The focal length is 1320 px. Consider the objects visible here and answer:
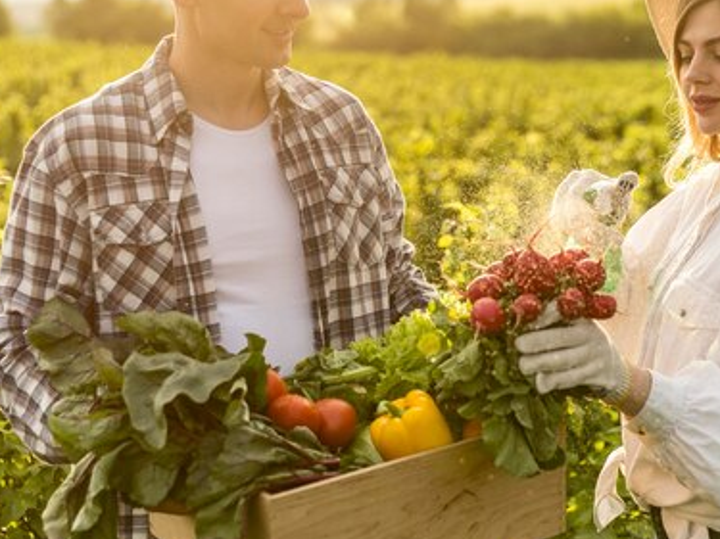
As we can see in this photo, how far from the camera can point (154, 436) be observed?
1.94 meters

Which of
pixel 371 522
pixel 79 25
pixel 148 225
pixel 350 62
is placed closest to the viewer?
pixel 371 522

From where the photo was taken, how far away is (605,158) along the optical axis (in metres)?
9.97

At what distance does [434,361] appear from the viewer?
2.27 metres

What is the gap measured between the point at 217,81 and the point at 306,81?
0.25 meters

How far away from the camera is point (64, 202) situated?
8.12 feet

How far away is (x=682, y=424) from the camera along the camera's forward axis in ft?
7.16

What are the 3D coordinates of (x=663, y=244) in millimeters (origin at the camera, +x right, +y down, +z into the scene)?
(601, -49, 2587)

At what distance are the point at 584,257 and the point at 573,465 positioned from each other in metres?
1.45

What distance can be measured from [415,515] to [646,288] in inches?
29.8

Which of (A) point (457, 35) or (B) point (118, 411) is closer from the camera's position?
(B) point (118, 411)

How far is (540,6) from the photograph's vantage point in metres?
66.4

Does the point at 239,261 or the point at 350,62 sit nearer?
the point at 239,261

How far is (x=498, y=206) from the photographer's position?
111 inches

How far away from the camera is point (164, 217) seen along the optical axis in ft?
8.22

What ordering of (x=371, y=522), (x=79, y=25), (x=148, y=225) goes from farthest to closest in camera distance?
1. (x=79, y=25)
2. (x=148, y=225)
3. (x=371, y=522)

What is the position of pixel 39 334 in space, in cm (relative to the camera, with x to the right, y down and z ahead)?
(-55, 11, 230)

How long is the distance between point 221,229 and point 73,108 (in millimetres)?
359

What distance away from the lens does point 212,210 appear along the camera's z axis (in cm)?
257

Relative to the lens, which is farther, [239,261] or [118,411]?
[239,261]

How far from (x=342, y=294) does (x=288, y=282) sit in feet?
0.39

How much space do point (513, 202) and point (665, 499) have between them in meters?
0.66

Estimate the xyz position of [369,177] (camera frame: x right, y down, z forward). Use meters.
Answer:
(0.02, -0.20, 2.85)
